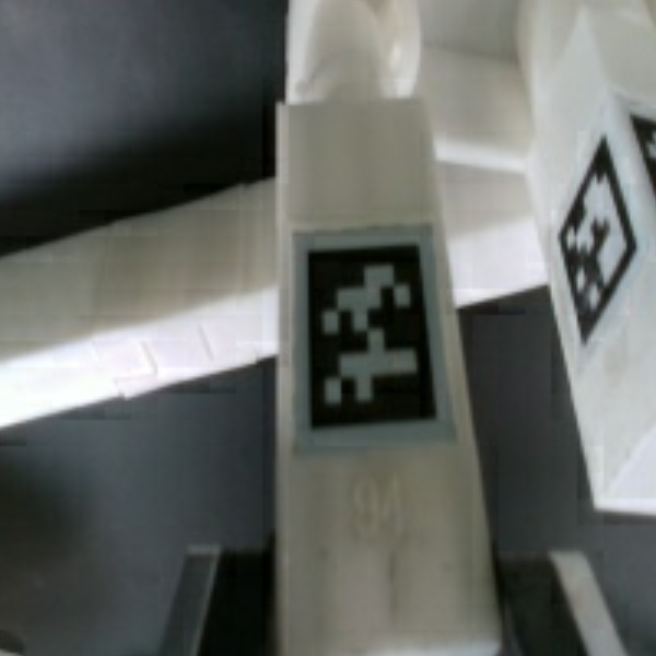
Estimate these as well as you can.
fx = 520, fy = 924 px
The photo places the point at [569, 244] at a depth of 13.3 cm.
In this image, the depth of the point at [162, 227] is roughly 19.3 cm.
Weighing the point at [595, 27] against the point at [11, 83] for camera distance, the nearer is the point at [595, 27].
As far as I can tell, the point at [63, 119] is 17.6 cm from the camera.
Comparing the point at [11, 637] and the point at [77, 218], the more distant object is the point at [11, 637].
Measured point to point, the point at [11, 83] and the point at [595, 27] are 17.5 cm apart.
